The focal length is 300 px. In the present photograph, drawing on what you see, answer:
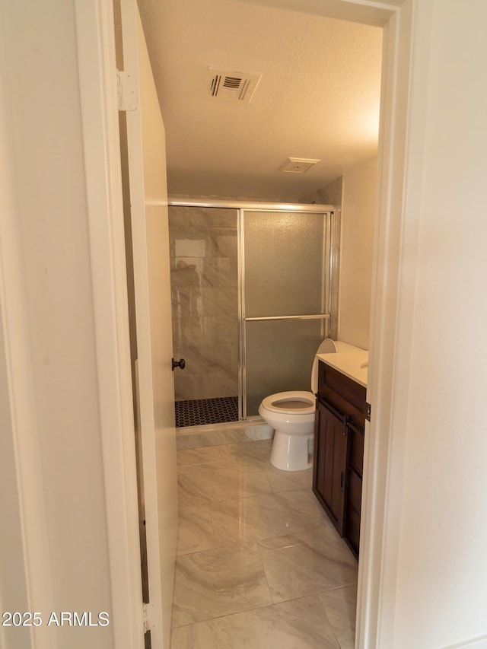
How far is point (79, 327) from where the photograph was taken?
68 cm

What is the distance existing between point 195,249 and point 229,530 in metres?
2.43

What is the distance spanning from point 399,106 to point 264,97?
0.82m

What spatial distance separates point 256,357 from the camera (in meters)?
2.58

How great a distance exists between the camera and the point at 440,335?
2.88 feet

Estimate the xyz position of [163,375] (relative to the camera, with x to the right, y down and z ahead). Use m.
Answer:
(-0.30, 0.19, 1.11)

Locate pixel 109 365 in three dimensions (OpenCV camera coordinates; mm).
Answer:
(-308, 94, 683)

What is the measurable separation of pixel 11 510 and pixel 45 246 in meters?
0.58

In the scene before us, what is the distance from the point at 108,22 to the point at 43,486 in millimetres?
1053

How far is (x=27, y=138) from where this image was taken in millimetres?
618

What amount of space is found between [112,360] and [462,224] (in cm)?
101

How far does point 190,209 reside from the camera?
300 centimetres

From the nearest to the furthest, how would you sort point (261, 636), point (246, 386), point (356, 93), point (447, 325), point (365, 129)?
point (447, 325)
point (261, 636)
point (356, 93)
point (365, 129)
point (246, 386)

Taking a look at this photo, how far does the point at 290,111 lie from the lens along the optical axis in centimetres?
149

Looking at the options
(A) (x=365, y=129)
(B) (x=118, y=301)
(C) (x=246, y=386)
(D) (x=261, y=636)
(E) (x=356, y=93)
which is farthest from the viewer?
(C) (x=246, y=386)

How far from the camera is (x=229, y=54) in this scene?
1.11 metres

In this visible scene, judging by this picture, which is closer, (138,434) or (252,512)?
(138,434)

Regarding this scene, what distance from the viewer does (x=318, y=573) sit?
139cm

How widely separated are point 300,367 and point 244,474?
1013mm

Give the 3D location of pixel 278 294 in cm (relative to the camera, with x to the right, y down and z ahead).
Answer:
(29, -25, 253)

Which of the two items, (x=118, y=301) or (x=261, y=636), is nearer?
(x=118, y=301)

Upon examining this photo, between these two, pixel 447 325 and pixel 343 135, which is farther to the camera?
pixel 343 135

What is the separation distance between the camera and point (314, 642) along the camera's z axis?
1119 mm
